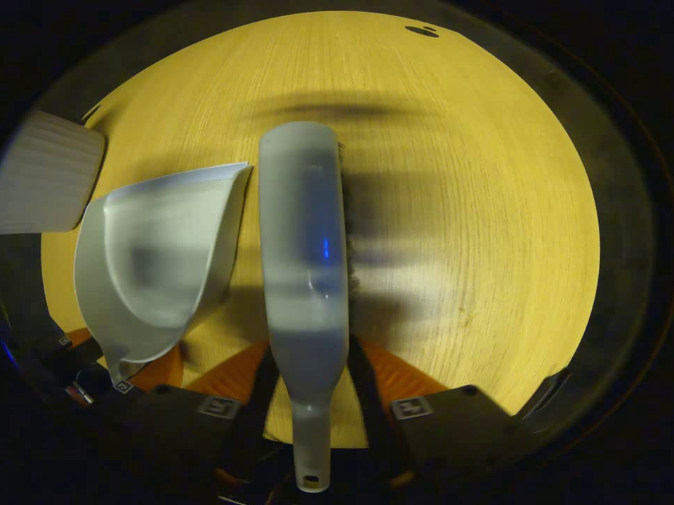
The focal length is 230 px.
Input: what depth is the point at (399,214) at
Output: 0.130 m
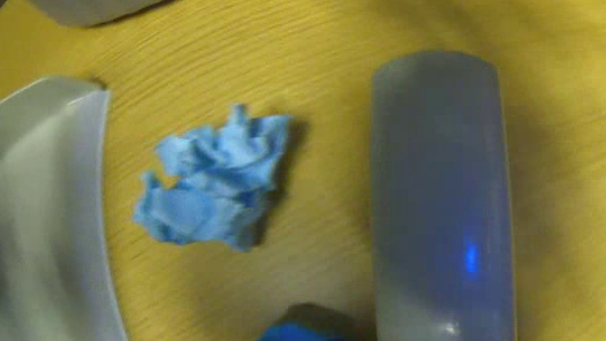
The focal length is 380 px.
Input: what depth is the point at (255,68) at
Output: 0.134 m
